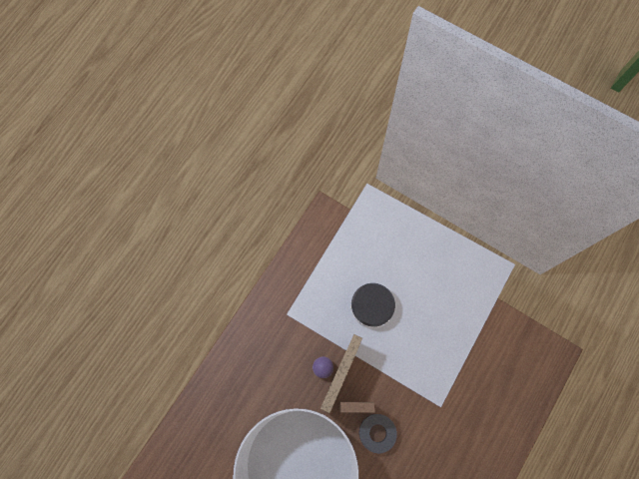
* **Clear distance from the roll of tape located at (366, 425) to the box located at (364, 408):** 0.6cm
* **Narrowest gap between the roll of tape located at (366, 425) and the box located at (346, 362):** 6.3cm
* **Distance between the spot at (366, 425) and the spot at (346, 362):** 14.0cm
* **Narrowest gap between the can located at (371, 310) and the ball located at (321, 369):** 9.0cm
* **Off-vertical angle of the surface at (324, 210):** 90 degrees
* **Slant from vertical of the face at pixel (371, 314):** 90 degrees
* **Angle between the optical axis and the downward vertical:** 16 degrees
